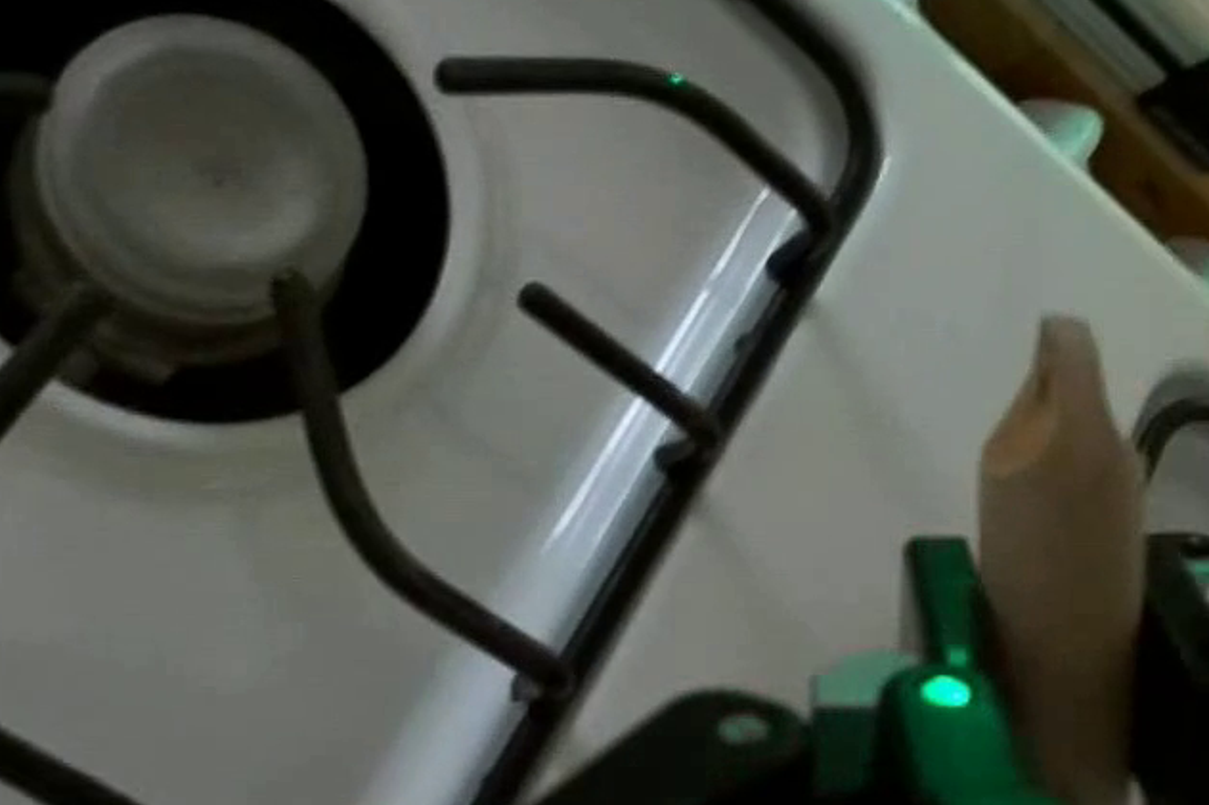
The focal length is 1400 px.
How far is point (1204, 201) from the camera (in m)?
0.463
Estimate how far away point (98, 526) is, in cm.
26.9
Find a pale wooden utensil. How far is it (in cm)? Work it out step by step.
Position in the image: (1066, 503)
Endpoints: (991, 603), (1139, 603)
Apparent size = 1139 - 991 = 148 px
True size ≈ 1.6 cm
Depth = focal length × true size / apparent size = 1400 × 1.6 / 148 = 15.1 cm
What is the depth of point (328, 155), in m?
0.284
